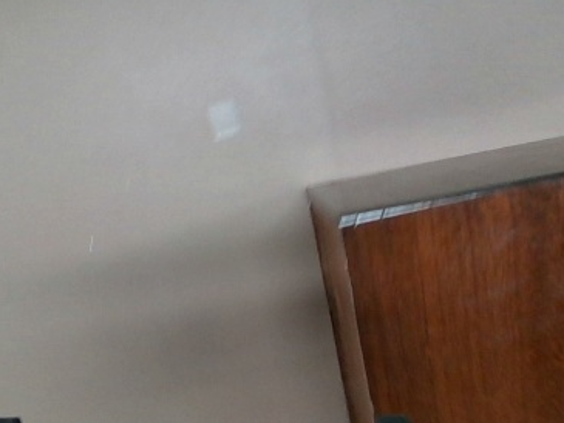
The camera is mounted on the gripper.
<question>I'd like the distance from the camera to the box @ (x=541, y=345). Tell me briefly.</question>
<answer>About 13.8 inches from the camera.</answer>
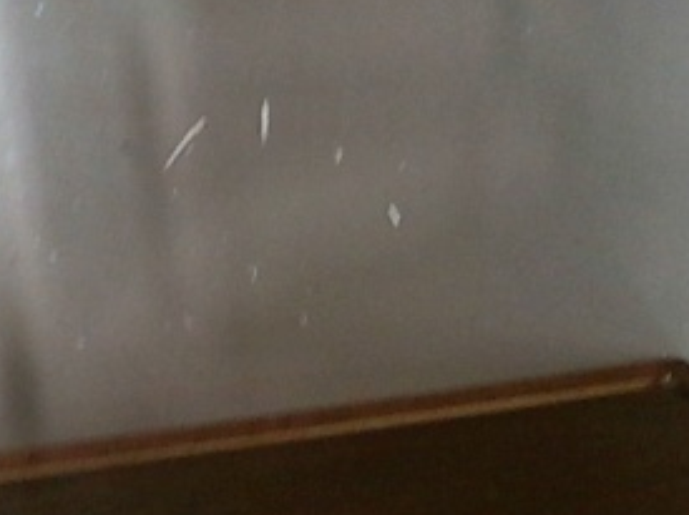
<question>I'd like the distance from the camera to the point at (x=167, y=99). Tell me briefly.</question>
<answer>About 10.3 inches from the camera.</answer>
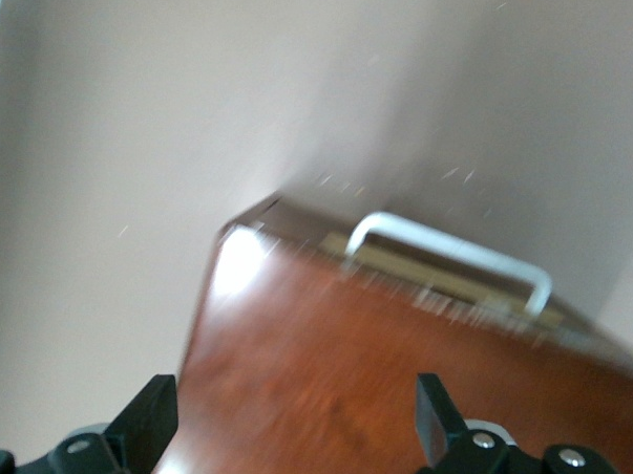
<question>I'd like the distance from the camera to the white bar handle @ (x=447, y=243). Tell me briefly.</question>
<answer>About 13.2 inches from the camera.</answer>
